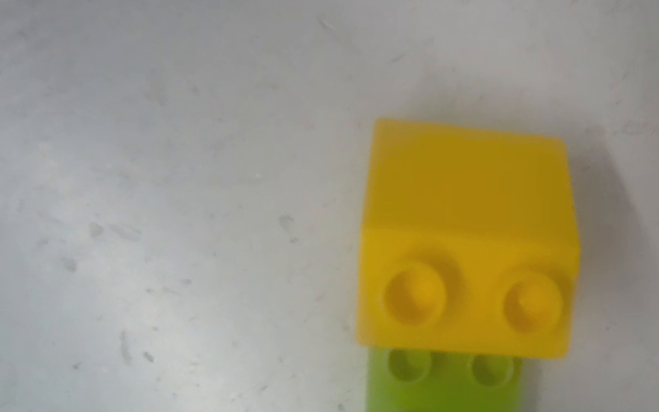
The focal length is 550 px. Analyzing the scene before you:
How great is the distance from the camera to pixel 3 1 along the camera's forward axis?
115 millimetres

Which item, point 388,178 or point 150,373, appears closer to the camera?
point 388,178

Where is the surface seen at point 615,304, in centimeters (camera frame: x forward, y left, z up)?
(11.0, -6.2, -2.0)

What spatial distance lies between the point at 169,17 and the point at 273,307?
5.3cm

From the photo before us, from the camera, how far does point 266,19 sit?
113mm

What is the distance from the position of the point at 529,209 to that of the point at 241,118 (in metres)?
0.057

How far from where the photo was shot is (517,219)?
0.274 ft

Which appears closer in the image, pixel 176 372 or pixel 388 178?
pixel 388 178

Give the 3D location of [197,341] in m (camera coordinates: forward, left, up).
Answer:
(0.116, 0.026, -0.026)

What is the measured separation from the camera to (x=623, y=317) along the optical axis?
110mm

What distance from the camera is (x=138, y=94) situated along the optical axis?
4.50 inches

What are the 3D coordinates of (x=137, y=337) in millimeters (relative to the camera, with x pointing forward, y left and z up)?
(116, 37, -26)

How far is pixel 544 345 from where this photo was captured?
0.262 feet

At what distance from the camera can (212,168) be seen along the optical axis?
0.114 m

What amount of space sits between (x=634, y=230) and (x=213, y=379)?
0.304ft

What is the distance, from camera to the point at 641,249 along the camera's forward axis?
10.9cm

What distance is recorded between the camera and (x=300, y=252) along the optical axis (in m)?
0.114

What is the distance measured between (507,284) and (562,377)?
0.155 ft

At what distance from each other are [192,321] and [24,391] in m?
0.036
